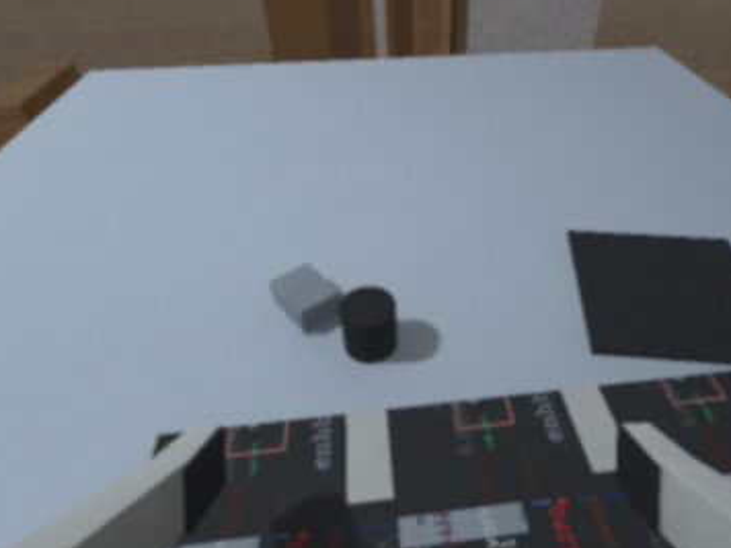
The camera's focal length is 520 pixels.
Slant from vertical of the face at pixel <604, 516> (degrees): 90 deg
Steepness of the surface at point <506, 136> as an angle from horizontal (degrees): 0 deg
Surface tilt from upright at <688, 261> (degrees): 90 deg
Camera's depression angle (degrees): 42 deg
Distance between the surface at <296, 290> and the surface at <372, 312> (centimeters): 5.6 cm
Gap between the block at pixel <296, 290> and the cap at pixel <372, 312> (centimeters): 1.4 cm
